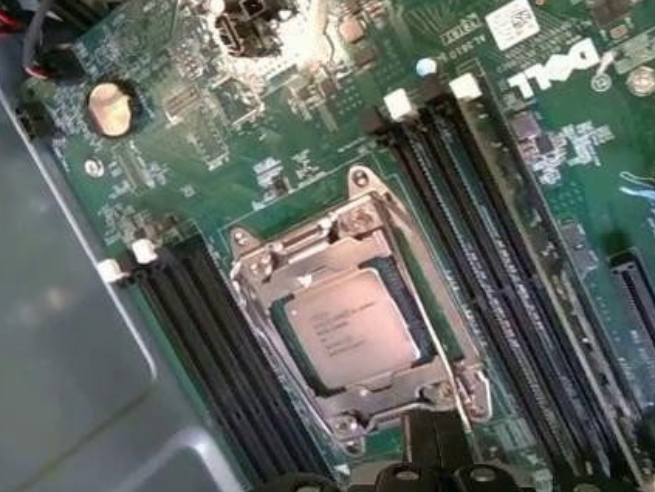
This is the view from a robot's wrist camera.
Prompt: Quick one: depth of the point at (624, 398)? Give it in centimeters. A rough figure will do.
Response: 19 cm

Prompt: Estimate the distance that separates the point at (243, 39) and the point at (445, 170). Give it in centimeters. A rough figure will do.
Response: 8 cm

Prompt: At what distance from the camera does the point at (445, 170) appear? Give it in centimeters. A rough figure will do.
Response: 19 cm

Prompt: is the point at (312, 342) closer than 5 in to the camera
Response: Nope

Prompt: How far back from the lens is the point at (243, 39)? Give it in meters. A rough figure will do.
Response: 0.20 m

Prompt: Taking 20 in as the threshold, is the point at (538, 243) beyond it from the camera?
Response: Nope

